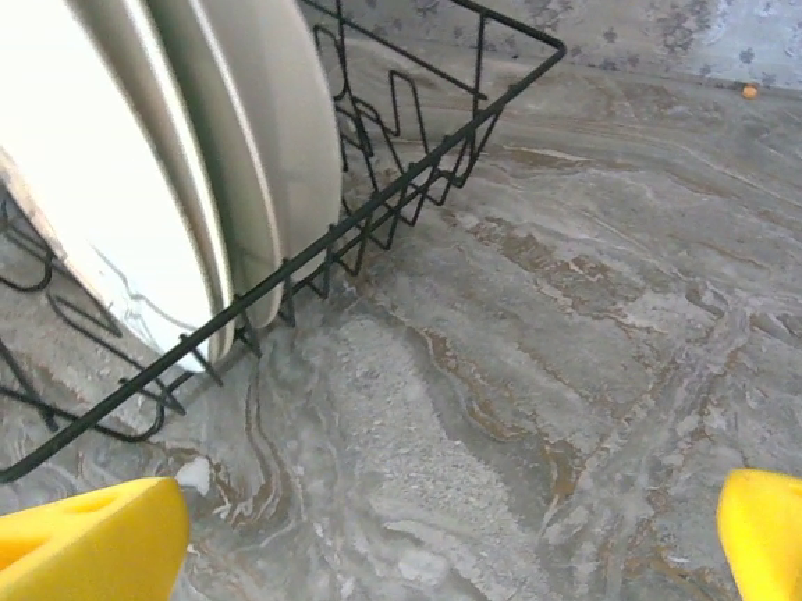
Question: Please tell me how far I should go up or down in the gripper's frame to center on the plate at (75,141).
Answer: Offset is 38mm up.

Question: Given the gripper's current pointing direction, how far ahead of the fingertips is the plate at (75,141)?
Answer: That'd be 140mm.

Question: Do you know how far the fingertips are from the dish rack at (394,212)?
Answer: The fingertips are 306mm from the dish rack at (394,212).

